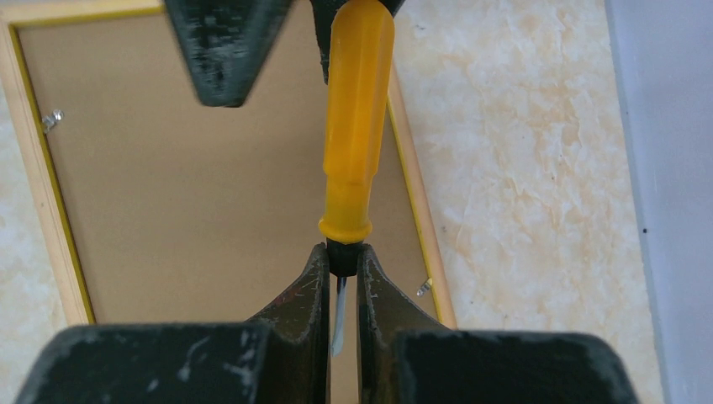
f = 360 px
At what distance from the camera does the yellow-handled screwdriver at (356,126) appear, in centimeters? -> 10.6 cm
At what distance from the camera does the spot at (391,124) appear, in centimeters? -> 37.8 cm
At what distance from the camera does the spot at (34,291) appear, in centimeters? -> 30.9 cm
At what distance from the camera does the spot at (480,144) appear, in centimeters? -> 40.8 cm
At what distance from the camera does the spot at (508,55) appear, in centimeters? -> 41.9 cm
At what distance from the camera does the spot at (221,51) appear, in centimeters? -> 7.6 cm
